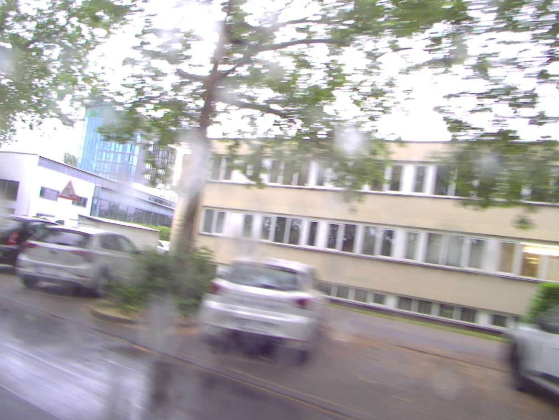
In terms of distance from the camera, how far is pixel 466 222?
18.1 meters

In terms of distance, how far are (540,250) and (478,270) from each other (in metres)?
5.19

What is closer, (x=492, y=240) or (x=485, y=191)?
(x=485, y=191)

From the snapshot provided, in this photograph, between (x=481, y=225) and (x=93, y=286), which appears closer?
(x=93, y=286)

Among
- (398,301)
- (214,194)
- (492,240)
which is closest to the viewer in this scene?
(492,240)

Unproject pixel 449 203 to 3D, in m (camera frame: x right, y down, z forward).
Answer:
(7.05, -0.23, 18.55)

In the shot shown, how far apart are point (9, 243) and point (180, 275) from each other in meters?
5.07

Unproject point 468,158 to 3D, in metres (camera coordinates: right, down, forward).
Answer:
(3.42, -0.89, 8.12)

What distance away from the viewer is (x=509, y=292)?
1685 centimetres

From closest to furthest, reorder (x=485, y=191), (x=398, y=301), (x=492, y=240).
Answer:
1. (x=485, y=191)
2. (x=492, y=240)
3. (x=398, y=301)

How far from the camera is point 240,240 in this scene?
2363 centimetres

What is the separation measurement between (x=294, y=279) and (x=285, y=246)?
15515 millimetres

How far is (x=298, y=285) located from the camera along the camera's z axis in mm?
6701

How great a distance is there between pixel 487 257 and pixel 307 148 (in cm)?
876

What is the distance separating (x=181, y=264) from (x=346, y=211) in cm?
1219

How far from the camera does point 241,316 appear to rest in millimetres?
6446

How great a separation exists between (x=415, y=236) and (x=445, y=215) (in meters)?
1.56

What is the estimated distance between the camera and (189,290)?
915 cm

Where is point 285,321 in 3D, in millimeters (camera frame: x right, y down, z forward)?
(94, 1540, 6439)

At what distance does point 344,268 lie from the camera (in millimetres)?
20459

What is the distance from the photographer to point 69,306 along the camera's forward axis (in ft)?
29.0

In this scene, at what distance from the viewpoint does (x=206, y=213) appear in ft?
83.4

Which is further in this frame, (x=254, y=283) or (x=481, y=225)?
(x=481, y=225)
